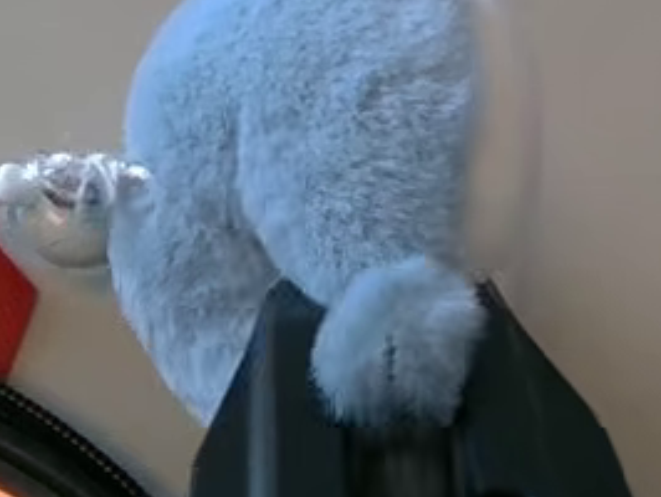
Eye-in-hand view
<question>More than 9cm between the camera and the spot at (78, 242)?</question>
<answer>Yes</answer>
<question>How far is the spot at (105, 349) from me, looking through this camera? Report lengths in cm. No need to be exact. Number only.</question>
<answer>18</answer>
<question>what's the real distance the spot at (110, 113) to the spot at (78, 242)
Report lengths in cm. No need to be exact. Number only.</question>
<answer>3</answer>
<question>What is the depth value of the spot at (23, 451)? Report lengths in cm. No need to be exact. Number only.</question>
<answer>17</answer>
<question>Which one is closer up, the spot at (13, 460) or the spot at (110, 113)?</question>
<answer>spot at (13, 460)</answer>
